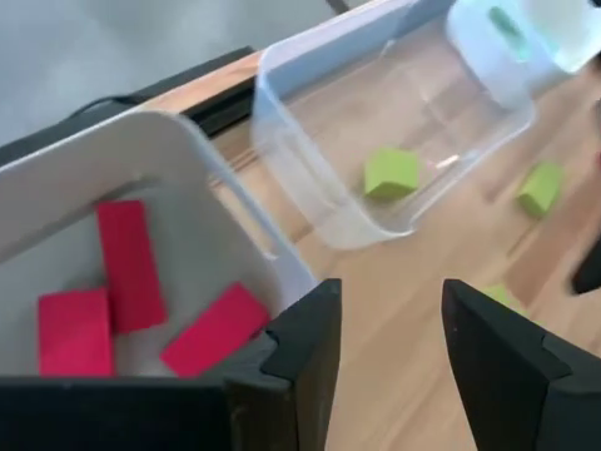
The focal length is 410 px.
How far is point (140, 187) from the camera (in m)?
0.250
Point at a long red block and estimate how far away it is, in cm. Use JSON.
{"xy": [74, 311], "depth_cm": 20.6}
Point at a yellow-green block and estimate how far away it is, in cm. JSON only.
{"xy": [539, 193], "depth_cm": 39.5}
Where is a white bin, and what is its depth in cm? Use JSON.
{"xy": [143, 157], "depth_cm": 22.5}
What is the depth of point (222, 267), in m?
0.260
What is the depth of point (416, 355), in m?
0.304
